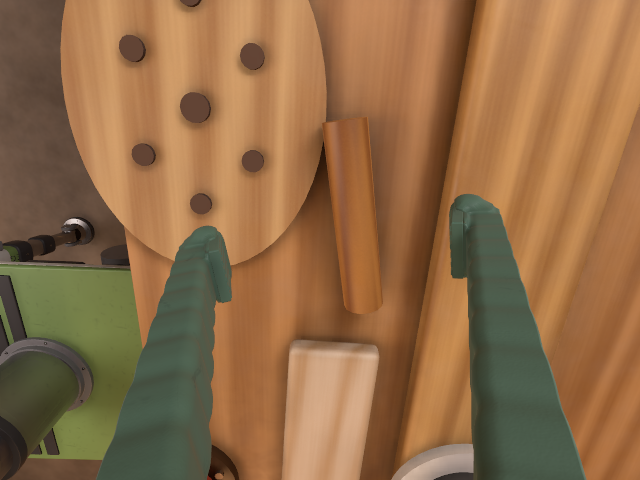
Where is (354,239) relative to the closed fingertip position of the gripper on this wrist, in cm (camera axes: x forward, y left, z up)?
(12.5, -2.4, 0.0)

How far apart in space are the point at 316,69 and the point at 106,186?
0.245m

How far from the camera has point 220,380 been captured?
47.1cm

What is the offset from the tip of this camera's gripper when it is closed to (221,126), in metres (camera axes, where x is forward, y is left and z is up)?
(0.119, 0.107, 0.112)

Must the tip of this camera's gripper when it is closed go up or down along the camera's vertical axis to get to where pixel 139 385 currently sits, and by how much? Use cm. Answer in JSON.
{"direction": "down", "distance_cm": 4.1}

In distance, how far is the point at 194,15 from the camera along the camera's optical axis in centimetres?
32.0

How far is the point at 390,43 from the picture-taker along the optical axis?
33.8 cm

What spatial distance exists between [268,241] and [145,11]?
24.0 centimetres

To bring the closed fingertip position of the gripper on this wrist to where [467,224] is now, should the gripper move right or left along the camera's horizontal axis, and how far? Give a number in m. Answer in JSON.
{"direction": "right", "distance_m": 0.067}

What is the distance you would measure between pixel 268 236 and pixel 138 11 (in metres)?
0.237

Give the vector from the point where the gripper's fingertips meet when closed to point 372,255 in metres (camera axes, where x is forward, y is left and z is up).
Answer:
(0.135, -0.044, -0.016)

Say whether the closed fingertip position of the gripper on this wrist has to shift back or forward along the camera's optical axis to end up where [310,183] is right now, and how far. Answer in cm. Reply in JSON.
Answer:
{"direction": "forward", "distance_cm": 13.9}

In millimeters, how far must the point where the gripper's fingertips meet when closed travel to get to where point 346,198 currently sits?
120

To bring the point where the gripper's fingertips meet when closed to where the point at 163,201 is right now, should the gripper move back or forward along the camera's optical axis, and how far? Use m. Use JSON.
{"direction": "forward", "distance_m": 0.145}

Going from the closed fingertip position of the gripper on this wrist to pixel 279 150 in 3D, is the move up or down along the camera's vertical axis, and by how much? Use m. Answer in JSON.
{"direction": "up", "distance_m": 0.090}

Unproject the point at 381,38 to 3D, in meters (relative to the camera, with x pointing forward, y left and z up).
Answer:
(0.336, -0.058, 0.189)

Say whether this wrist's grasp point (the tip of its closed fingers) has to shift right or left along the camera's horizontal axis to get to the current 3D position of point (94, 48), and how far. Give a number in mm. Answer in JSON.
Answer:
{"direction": "left", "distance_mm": 217}

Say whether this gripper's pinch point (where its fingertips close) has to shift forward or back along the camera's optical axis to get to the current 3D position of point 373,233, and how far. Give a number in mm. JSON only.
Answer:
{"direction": "forward", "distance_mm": 131}

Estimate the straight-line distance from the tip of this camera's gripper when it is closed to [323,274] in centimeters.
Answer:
19.1

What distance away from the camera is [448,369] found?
42.4 centimetres
